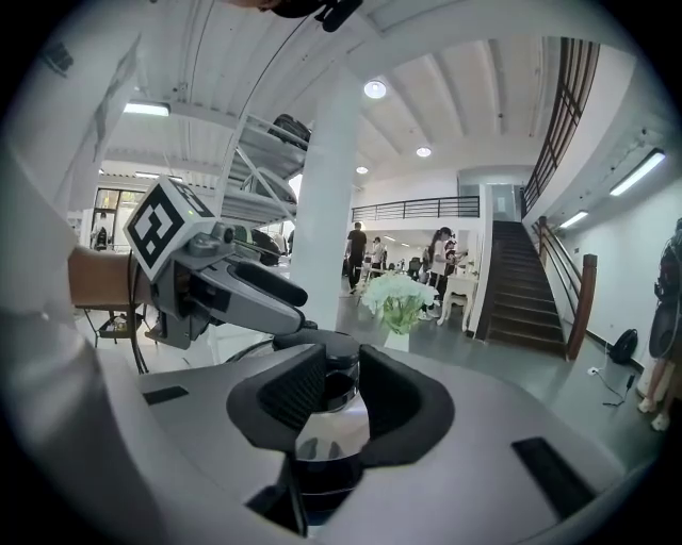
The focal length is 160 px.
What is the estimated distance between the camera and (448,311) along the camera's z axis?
2.400 meters

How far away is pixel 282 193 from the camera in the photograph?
1.075 meters

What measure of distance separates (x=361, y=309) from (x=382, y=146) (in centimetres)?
705.8

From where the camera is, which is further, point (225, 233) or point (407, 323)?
point (407, 323)

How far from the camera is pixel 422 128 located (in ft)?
15.255

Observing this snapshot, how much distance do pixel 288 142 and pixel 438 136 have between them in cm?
725.3

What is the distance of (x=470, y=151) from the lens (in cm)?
455.4

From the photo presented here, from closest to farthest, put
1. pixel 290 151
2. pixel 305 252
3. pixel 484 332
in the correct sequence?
1. pixel 305 252
2. pixel 290 151
3. pixel 484 332

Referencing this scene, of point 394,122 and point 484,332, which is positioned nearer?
point 484,332

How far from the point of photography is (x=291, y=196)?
1124 millimetres

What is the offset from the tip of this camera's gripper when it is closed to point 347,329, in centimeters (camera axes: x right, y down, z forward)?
(7.5, 80.9, 199.8)

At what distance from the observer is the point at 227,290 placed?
4.34 inches

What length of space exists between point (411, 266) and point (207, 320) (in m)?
5.795

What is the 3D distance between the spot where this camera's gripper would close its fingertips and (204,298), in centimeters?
11.1

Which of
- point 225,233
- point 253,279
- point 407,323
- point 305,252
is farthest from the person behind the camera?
point 305,252

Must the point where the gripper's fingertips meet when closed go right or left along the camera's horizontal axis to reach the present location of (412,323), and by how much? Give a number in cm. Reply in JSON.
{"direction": "right", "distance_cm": 16.8}

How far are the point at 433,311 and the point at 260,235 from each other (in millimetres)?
2996

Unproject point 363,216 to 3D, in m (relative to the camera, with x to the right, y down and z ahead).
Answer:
(1.068, -2.535, 7.969)

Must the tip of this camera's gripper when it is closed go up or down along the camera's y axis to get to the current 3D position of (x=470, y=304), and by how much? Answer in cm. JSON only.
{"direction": "down", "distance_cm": 50.6}

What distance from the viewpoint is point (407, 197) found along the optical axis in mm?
6624

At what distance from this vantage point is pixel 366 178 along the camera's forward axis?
8.054m

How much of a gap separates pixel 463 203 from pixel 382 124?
434.4 cm

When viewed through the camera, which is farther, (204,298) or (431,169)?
(431,169)

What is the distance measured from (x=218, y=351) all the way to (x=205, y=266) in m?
0.984

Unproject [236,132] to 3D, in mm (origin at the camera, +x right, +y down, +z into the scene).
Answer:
(-598, -750, 644)

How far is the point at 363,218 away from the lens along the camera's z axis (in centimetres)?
796.2

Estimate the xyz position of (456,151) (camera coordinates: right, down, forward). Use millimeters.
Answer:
(4643, -4691, 4931)
